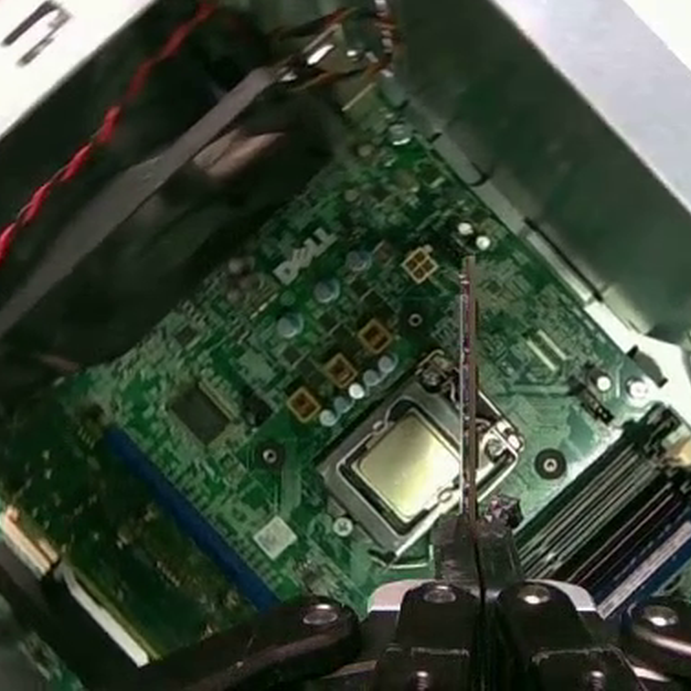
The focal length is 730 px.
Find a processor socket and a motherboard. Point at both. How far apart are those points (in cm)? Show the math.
Processor socket: at (390, 470), depth ≈ 26.8 cm
Motherboard: at (260, 457), depth ≈ 27.4 cm
Offset in the image plane ≈ 4.9 cm
Depth offset = 27.4 - 26.8 = 0.6 cm
Total distance = sqrt(offset in the image plane^2 + depth offset^2) = sqrt(4.9^2 + 0.6^2) = 4.9 cm
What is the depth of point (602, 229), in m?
0.20
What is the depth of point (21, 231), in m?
0.13
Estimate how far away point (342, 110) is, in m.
0.25
